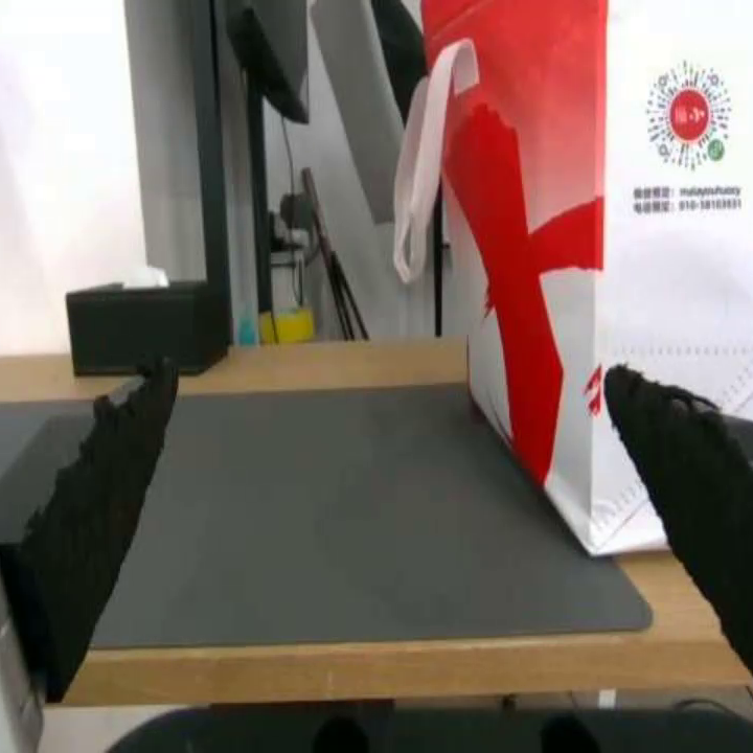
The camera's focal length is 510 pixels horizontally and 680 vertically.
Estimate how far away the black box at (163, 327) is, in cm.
72.0
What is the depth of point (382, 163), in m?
1.94
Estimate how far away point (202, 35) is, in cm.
87.1
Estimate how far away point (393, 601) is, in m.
0.28
